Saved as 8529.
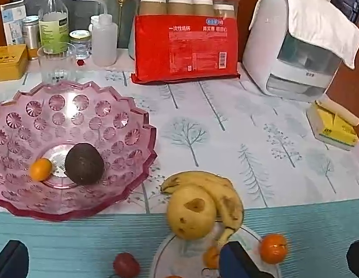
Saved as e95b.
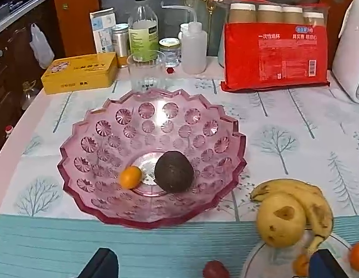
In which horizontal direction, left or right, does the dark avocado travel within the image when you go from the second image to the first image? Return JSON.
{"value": "left"}
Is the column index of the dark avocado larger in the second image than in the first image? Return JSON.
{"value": "yes"}
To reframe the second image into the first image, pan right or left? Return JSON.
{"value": "right"}
